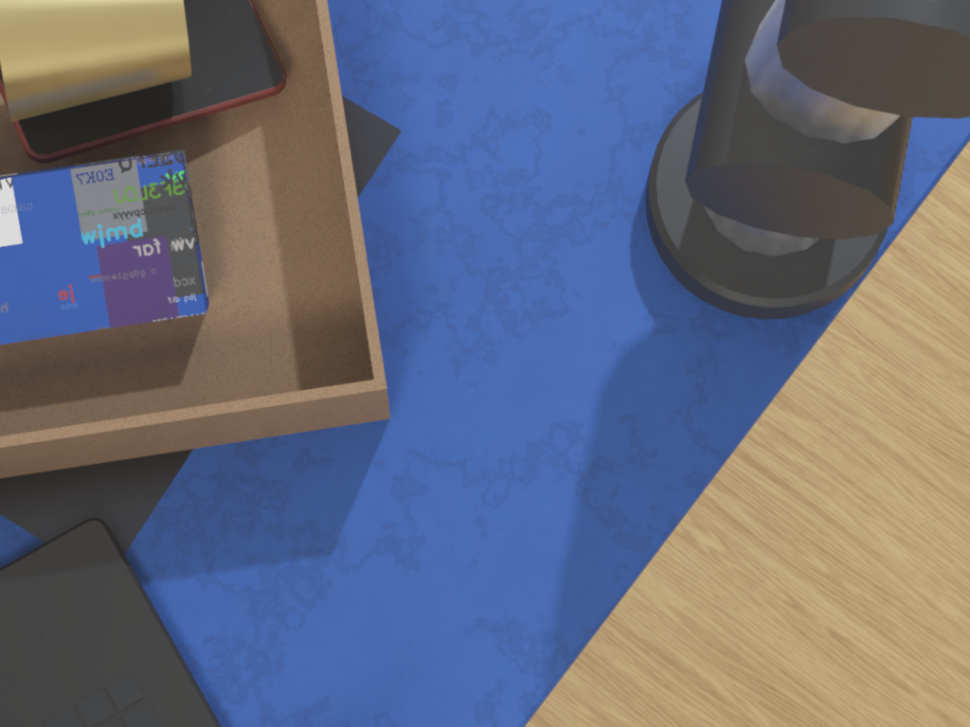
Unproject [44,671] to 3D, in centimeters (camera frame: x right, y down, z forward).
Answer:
(-24.3, 17.0, 135.1)

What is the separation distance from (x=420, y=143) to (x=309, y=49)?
0.286 ft

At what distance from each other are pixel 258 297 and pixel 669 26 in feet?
0.966

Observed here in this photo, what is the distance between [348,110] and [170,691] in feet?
1.168

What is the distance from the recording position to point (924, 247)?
2170mm

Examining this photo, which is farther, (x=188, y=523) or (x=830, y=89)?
(x=188, y=523)

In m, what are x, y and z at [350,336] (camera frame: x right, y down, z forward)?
(-0.077, -0.016, 1.408)

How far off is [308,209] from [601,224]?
0.563 feet

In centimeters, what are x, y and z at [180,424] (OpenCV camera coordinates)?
(-16.6, 3.3, 133.1)

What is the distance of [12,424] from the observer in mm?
1393

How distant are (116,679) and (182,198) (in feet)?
0.882

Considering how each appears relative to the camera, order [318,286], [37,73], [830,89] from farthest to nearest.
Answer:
[318,286] → [37,73] → [830,89]

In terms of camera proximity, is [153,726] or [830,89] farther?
[153,726]

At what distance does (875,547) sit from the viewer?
82.88 inches

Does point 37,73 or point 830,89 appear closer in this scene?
point 830,89

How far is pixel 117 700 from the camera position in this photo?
4.419 feet

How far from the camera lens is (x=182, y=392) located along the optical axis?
139.9 cm

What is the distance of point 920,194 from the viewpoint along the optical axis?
4.713ft

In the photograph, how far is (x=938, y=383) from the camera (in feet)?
7.023

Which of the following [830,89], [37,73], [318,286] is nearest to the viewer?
[830,89]

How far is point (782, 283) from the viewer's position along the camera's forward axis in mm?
1386

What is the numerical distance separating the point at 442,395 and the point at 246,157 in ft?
0.600

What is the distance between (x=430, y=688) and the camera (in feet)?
4.474
